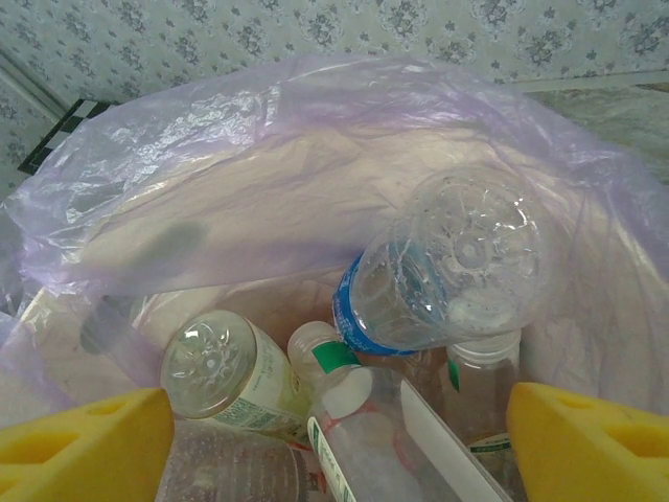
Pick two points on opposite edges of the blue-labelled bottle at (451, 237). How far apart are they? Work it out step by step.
Physical size ≈ 6.7 cm
Edges: (441, 177), (470, 340)
Apparent size = √((470 − 441)² + (340 − 177)²) = 166 px
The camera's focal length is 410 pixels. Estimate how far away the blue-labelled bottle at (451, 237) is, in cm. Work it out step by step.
Distance = focal length × physical size / apparent size = 410 × 6.7 / 166 = 16.5 cm
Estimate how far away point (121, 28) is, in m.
0.64
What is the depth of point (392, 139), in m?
0.18
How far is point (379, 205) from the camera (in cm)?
22.3
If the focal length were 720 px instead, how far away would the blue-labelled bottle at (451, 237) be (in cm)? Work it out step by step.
Distance = focal length × physical size / apparent size = 720 × 6.7 / 166 = 29.1 cm
